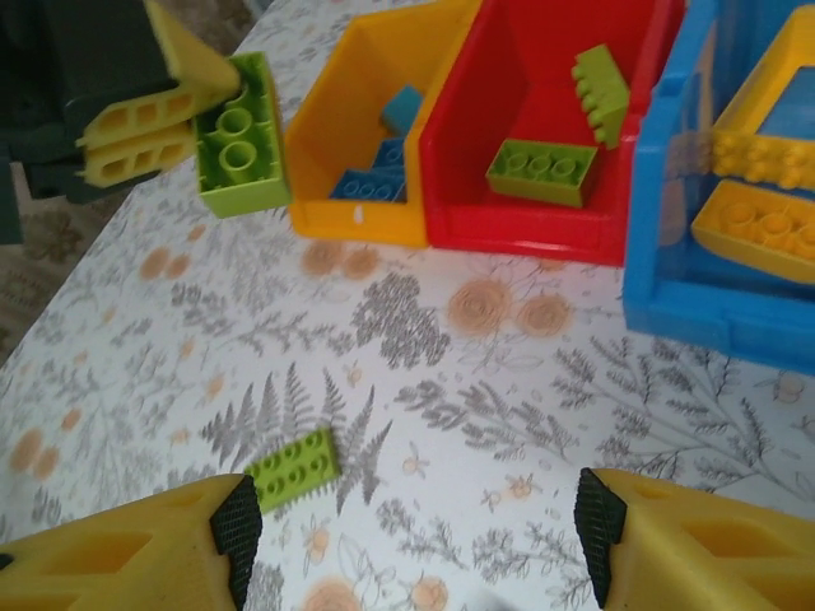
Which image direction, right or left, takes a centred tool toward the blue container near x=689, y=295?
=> right
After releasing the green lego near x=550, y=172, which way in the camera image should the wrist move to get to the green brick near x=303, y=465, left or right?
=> left
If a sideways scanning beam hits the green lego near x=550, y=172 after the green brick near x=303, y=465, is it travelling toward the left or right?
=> right
